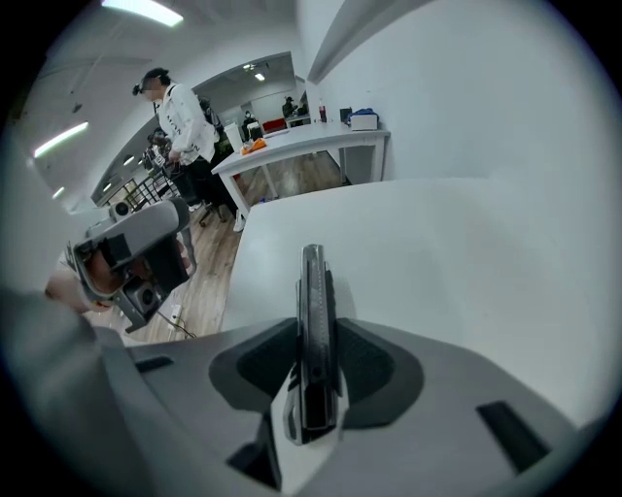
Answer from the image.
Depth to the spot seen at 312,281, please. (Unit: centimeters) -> Along the camera's viewing axis, the spot seen at 312,281 is 12cm out.
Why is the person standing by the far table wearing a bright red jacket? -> The jacket is white, not red.
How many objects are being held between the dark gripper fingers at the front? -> There is one object, long and narrow, between the fingers.
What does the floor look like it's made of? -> Wood or wood-look planks
